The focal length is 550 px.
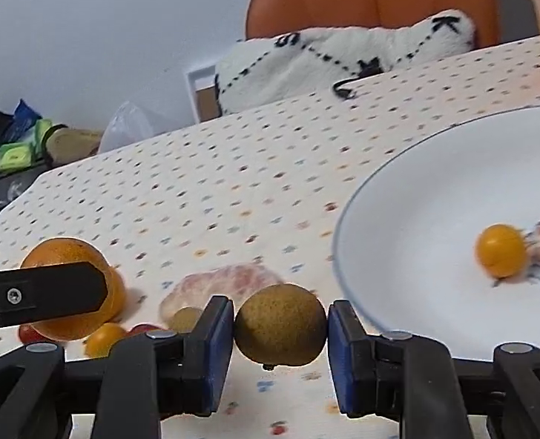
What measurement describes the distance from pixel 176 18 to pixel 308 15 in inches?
34.66

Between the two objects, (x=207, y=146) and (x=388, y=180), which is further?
(x=207, y=146)

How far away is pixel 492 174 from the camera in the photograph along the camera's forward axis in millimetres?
302

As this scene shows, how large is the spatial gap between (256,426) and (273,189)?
0.711 ft

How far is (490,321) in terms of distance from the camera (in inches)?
9.02

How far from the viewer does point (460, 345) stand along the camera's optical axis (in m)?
0.22

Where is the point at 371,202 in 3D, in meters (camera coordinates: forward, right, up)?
(0.289, 0.053, 0.009)

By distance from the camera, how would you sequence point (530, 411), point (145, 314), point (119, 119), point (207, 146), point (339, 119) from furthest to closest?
1. point (119, 119)
2. point (207, 146)
3. point (339, 119)
4. point (145, 314)
5. point (530, 411)

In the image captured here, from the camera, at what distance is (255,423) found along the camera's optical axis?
0.766 feet

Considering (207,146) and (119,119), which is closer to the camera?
(207,146)

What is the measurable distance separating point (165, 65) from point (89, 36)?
0.960ft

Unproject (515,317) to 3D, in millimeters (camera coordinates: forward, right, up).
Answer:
(225, 107, -45)

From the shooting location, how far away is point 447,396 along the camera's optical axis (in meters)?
0.08

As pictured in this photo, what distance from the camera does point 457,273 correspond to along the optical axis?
262 millimetres

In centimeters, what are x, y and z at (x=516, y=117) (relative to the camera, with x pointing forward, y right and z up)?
(30.6, 14.8, 6.0)

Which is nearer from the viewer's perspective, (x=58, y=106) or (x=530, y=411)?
(x=530, y=411)

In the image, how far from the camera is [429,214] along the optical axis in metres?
0.30

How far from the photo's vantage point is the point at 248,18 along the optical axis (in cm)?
100.3

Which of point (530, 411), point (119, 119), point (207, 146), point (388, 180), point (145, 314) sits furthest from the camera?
point (119, 119)

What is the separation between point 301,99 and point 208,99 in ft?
4.13

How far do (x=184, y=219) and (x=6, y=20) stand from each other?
1.76 m

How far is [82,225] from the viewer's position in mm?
478

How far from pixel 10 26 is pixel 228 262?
6.040ft
